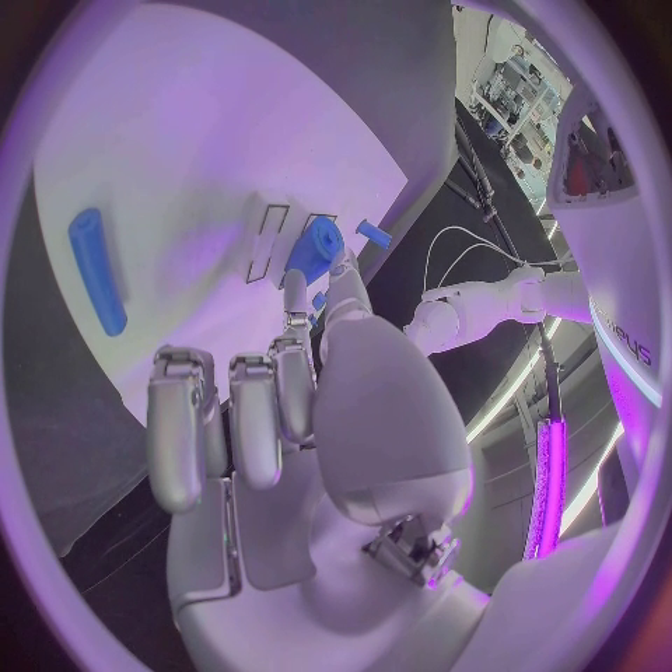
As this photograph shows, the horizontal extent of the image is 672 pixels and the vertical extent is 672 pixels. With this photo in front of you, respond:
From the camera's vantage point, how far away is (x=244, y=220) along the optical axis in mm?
105

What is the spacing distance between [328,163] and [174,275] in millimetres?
123

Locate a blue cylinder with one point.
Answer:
[94, 270]

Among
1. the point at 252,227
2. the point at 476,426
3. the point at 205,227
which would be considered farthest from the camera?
the point at 476,426

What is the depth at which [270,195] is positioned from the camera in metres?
0.104

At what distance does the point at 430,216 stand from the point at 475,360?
2.439 ft

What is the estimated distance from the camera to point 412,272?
0.717m

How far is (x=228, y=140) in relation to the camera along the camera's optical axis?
6.2 cm

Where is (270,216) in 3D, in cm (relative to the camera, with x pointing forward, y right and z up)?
(10.4, -3.6, 5.9)

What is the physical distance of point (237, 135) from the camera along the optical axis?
0.206ft

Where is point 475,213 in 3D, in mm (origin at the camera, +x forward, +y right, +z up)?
(517, 535, 359)

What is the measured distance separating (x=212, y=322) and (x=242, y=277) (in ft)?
0.155

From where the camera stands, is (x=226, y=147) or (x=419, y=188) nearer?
(x=226, y=147)

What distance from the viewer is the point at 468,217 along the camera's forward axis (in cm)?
53.7

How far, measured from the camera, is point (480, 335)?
1.164 ft

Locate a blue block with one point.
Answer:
[314,251]

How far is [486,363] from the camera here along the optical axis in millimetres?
900

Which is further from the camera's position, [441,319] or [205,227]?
[441,319]

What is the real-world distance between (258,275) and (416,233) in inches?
27.79
